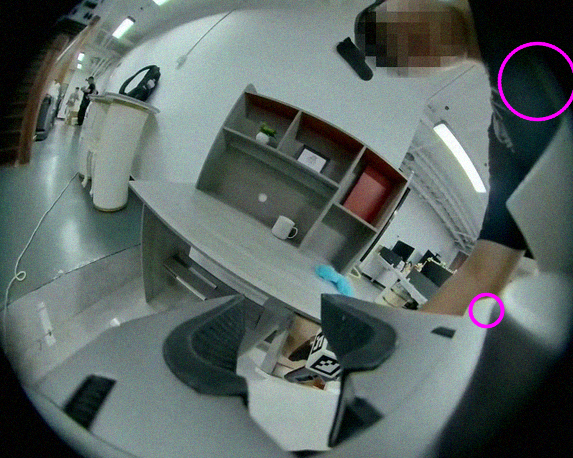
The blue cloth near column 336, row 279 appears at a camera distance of 19.5in.
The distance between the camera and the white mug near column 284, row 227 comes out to 24.9in.
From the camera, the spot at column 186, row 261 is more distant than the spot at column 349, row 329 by 24.9in.
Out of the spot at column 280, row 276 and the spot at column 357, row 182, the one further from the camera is the spot at column 357, row 182.
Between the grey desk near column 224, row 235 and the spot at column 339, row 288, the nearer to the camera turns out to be the grey desk near column 224, row 235.
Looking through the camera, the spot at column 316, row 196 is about 26.6in away.
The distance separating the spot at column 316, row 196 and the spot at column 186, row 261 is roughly 33.2in.
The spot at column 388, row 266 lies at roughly 99.0in from the camera.
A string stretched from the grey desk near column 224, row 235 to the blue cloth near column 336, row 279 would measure 17.5in.
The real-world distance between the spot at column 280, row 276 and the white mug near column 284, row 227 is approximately 11.5in.
